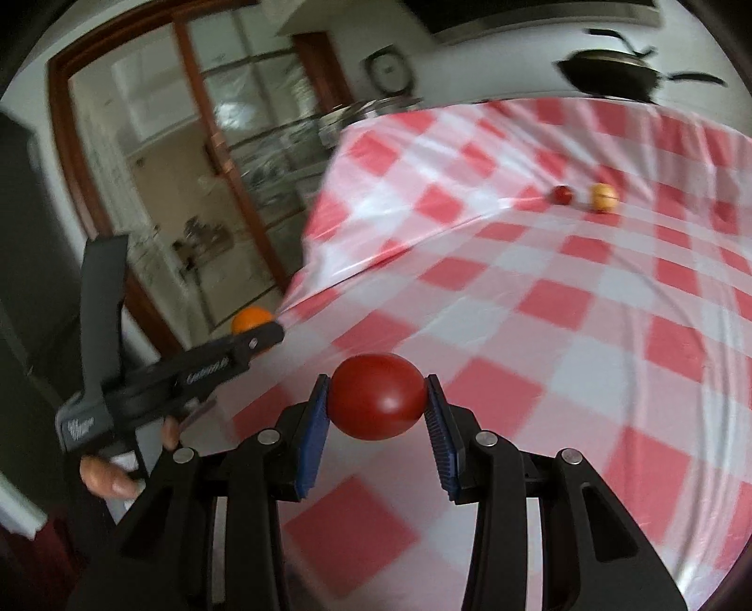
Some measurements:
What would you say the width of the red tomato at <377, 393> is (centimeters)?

4 centimeters

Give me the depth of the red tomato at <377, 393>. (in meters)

0.10 meters

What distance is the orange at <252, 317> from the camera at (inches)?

9 inches

